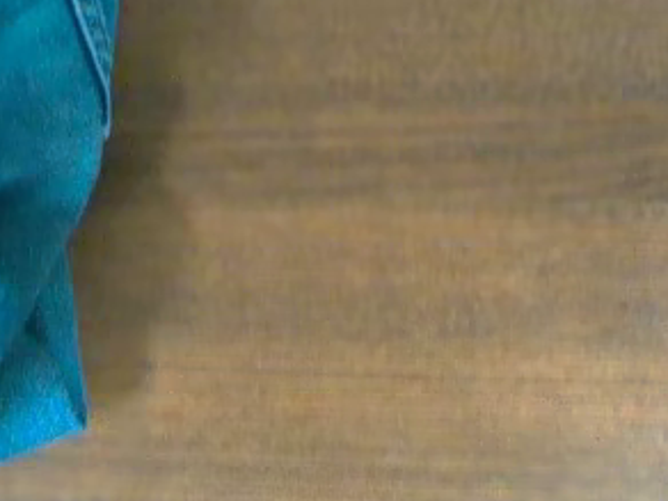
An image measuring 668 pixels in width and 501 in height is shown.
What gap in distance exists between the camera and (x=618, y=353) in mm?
245

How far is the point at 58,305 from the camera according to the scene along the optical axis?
23.4 cm

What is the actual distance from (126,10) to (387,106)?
10.5 cm

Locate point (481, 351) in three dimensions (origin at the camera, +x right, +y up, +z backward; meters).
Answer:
(0.048, -0.033, -0.245)

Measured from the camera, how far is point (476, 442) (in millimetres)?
239

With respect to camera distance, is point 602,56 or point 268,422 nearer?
point 268,422

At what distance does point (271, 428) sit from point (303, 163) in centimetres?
9.0

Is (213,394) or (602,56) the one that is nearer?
(213,394)

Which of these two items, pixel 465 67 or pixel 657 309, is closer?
pixel 657 309

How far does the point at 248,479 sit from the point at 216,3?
0.17 meters

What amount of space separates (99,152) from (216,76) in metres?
0.06

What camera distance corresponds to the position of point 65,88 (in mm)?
231

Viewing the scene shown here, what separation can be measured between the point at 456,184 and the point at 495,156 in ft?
0.06

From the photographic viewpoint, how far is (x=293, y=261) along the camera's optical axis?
0.827 ft

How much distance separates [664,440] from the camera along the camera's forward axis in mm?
239

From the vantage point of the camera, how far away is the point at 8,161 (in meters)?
0.21

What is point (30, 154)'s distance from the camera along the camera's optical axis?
0.21m

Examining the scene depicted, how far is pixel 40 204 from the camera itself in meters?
0.22

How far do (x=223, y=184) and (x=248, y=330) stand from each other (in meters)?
0.05

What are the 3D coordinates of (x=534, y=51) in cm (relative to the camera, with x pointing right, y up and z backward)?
(7.3, 7.3, -27.0)

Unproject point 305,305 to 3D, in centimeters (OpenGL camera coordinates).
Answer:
(-1.0, -1.8, -24.9)
